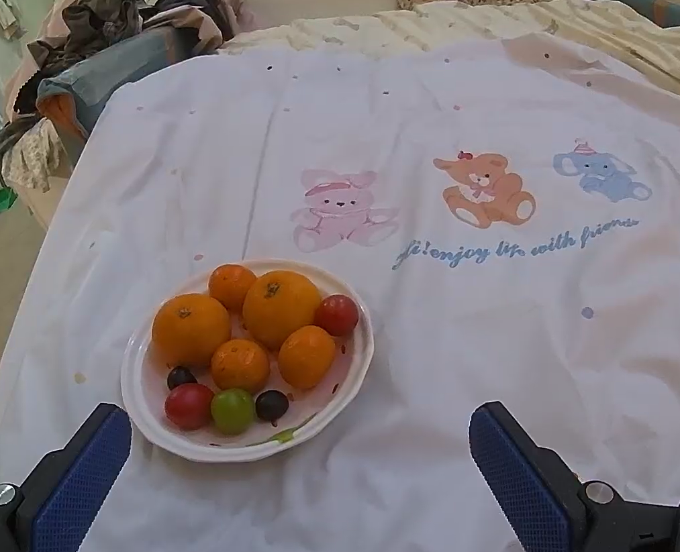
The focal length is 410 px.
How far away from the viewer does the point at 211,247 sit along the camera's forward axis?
0.417m

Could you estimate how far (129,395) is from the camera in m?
0.270

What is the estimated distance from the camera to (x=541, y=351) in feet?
0.898

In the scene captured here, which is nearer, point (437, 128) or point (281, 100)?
point (437, 128)

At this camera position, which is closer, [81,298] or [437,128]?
[81,298]

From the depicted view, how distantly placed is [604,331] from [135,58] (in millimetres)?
825

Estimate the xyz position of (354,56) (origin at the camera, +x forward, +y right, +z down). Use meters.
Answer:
(0.820, 0.041, -0.482)

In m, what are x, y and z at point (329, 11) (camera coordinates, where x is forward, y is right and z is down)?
(1.404, -0.018, -1.055)

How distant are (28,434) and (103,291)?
16.2 cm

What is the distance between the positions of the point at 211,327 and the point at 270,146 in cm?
32.4

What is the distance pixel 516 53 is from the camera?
71.8 centimetres

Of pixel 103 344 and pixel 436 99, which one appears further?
pixel 436 99

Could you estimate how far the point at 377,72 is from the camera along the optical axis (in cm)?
72.7

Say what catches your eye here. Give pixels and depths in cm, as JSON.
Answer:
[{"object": "white plate", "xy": [134, 373], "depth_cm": 29.2}, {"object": "white sheet", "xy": [517, 347], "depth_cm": 28.4}]

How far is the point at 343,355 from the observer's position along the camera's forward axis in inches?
11.93

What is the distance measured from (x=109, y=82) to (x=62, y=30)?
43.1 centimetres

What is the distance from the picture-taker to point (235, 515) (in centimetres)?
22.2

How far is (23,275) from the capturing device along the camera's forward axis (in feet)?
4.421
